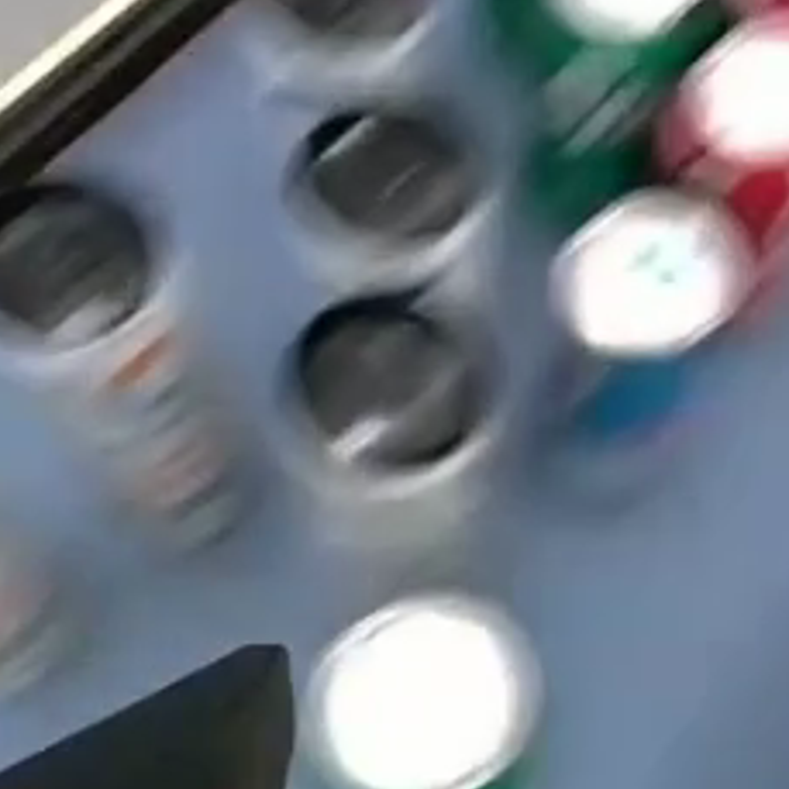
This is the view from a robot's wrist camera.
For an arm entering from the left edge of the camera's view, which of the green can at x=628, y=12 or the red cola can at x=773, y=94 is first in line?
the green can

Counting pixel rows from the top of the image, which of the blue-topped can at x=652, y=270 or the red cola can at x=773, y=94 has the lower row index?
the red cola can

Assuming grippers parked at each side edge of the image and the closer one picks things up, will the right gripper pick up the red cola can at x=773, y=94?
yes

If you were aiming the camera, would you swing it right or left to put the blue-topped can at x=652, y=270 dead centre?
right

